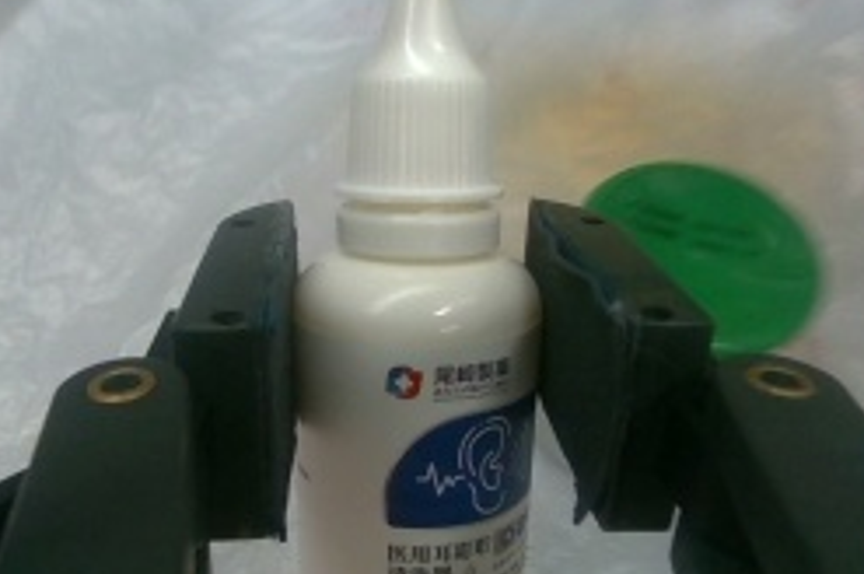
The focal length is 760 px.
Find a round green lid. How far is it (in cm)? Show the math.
Position in the image: (718, 232)
Endpoints: (650, 165), (796, 331)
Apparent size = sqrt((796 - 650)^2 + (331 - 165)^2) = 221 px
True size: about 3.6 cm
Distance from the camera = focal length * true size / apparent size = 760 * 3.6 / 221 = 12.4 cm
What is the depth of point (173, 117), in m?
0.205
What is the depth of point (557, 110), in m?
0.208
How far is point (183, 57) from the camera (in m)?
0.219
